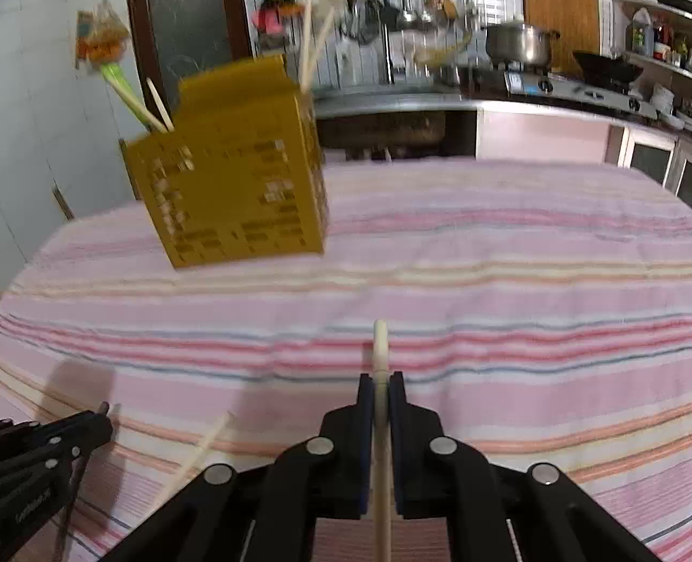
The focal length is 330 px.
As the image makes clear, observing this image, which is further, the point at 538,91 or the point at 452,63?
the point at 452,63

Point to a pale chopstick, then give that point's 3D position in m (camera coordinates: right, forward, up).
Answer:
(380, 350), at (0.014, 0.135, -0.029)

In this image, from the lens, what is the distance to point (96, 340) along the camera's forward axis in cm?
23.0

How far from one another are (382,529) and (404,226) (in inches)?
9.46

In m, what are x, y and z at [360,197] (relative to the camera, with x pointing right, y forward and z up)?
(0.014, 0.336, 0.087)

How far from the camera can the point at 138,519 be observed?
116mm

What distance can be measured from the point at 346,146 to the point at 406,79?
50.9 centimetres

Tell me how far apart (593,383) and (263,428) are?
181 mm

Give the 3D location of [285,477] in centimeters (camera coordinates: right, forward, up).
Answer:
(-1.4, 6.0, -4.1)

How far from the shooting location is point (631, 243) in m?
0.220

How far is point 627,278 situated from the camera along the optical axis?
19.0 cm

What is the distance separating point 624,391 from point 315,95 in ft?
4.319

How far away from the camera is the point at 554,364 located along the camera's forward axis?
15.4cm

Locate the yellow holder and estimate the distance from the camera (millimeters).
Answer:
(237, 190), 244 millimeters

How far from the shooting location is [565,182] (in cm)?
31.2

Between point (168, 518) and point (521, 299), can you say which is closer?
point (168, 518)

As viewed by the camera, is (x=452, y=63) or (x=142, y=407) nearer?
(x=142, y=407)

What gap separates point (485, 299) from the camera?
7.89 inches

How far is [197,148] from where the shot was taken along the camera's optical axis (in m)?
0.221
